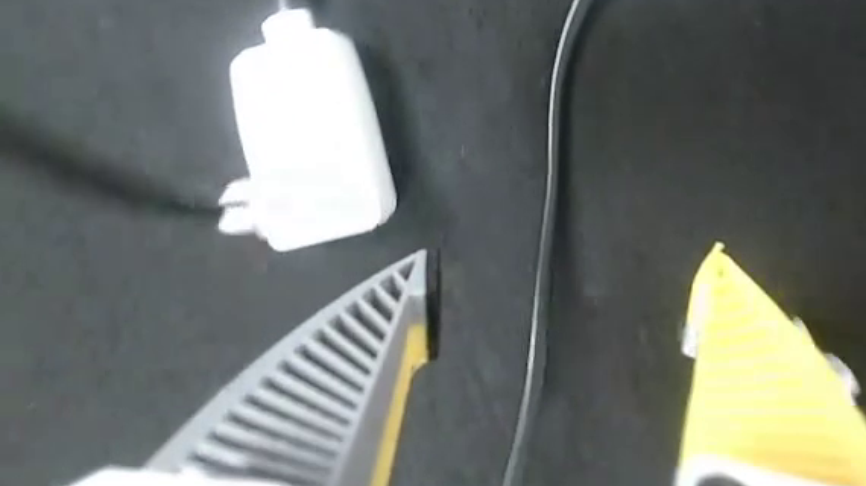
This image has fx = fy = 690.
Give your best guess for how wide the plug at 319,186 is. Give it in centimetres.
3.4 cm
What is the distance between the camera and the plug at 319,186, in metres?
0.156 m
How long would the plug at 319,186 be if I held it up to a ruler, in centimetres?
5.2 cm
